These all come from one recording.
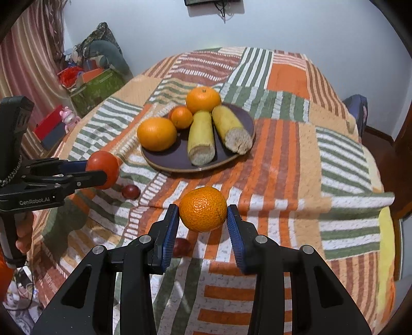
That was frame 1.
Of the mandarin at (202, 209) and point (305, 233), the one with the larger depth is point (305, 233).
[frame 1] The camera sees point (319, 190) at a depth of 15.8 cm.
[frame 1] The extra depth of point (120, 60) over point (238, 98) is 74.6 cm.
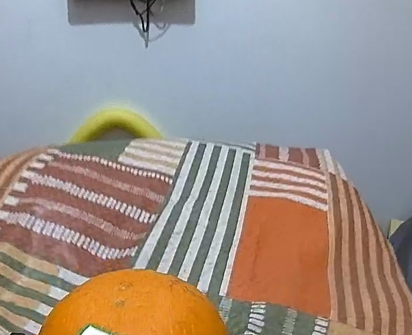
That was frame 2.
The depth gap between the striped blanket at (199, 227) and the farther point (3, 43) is 68.2 cm.
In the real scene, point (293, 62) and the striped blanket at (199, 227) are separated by 88.5 cm, point to point.
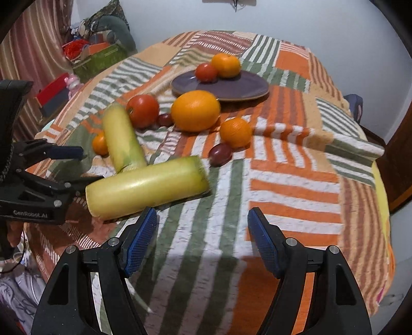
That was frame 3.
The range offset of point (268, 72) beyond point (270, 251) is 26.3 cm.
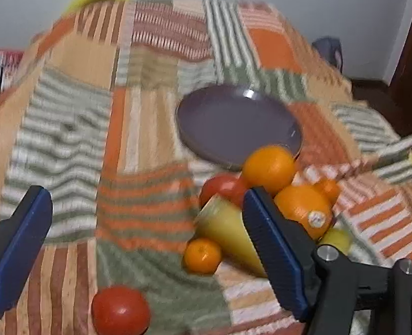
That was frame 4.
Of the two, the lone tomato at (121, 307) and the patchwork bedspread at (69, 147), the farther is the patchwork bedspread.
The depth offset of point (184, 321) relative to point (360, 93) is -179.2 cm.
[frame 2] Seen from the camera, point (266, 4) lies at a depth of 108.3 cm.
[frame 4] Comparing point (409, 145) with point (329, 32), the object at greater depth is point (329, 32).
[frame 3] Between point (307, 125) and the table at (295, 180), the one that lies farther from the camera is point (307, 125).
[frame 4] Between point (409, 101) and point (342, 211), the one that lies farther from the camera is point (409, 101).
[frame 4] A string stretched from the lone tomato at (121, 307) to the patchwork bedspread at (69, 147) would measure 23.0 cm.
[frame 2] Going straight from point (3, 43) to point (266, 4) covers 89.5 cm.
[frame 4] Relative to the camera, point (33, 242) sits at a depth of 8.9 cm.
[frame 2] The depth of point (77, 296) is 10.2 cm.
